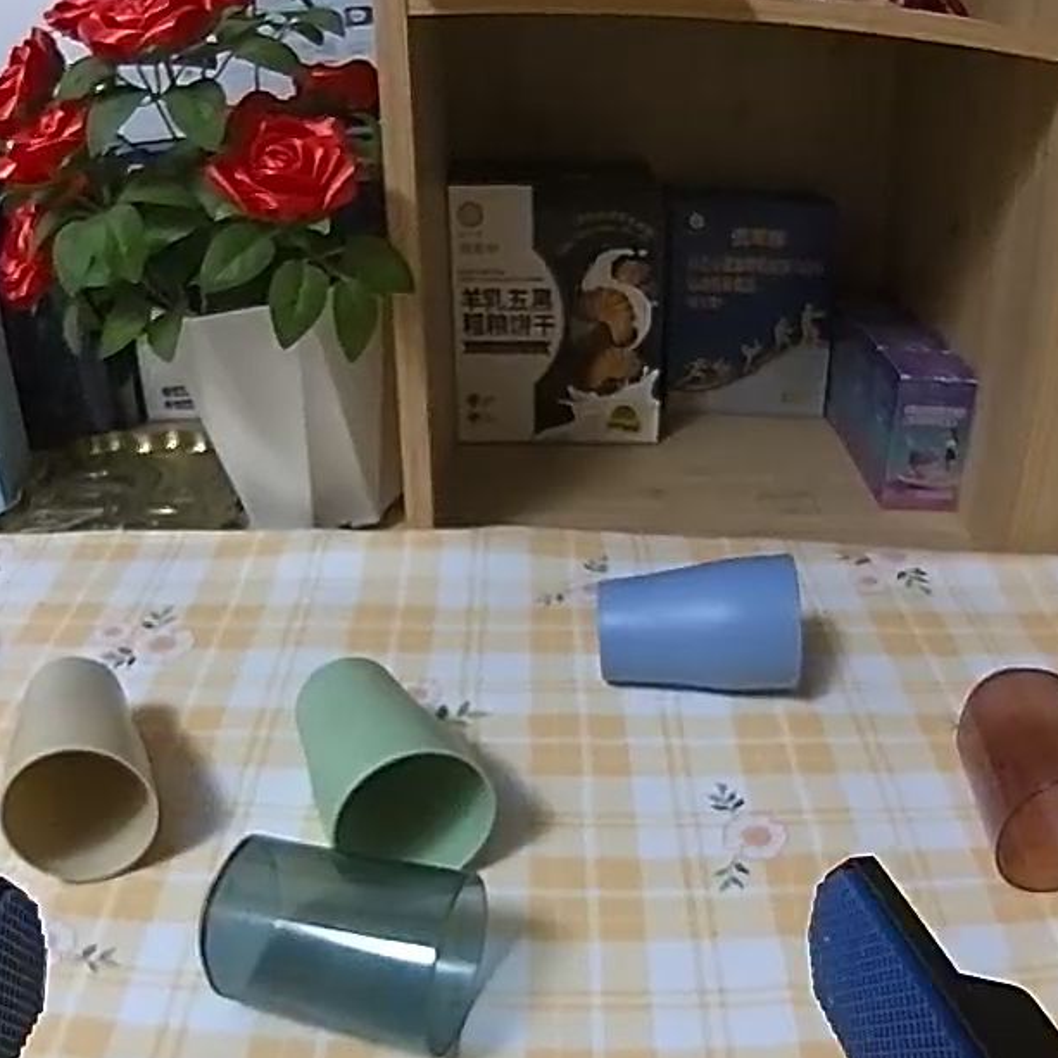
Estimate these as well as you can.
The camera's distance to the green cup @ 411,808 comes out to 47.8 cm.
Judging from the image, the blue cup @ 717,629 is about 10.3 cm long.
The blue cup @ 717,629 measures 6.4 cm across.
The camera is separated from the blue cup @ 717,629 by 52.3 cm.
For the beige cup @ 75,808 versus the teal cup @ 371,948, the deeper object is the beige cup.
